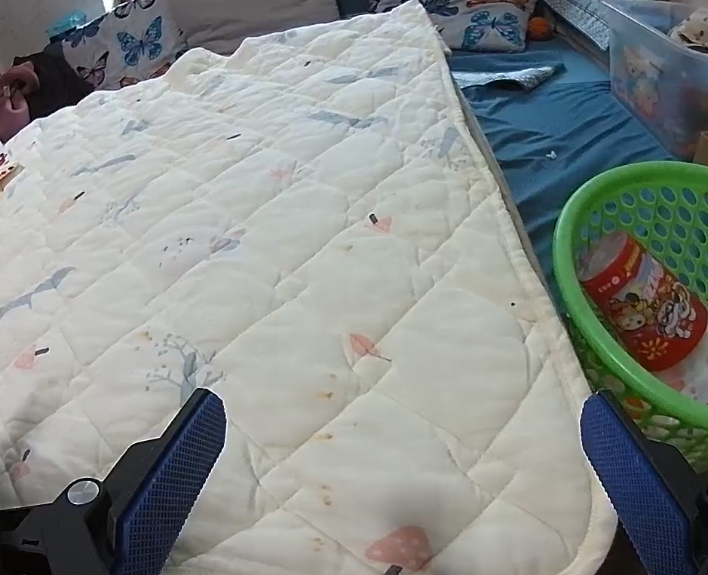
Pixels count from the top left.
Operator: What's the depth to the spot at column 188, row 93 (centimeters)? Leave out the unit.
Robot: 57
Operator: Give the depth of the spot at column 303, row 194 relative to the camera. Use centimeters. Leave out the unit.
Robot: 34
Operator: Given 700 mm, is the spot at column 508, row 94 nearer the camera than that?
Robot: No.
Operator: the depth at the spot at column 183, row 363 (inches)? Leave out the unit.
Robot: 10
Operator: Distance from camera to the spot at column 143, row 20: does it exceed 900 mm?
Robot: Yes.
